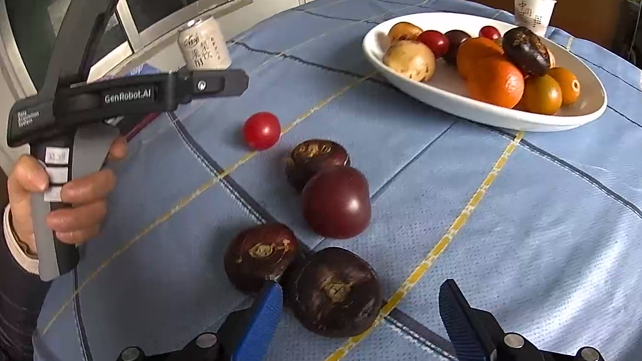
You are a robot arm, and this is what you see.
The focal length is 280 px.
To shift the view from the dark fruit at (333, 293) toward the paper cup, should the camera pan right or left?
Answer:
Right.
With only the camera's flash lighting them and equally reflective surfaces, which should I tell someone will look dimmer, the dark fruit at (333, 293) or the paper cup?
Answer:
The paper cup.
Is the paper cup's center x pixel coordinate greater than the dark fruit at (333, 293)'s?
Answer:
Yes.
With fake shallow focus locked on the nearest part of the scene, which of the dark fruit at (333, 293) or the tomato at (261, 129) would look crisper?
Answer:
The dark fruit.
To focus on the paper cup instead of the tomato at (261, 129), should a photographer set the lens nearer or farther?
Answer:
Farther.
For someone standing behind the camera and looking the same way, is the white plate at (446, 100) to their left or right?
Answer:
Right.
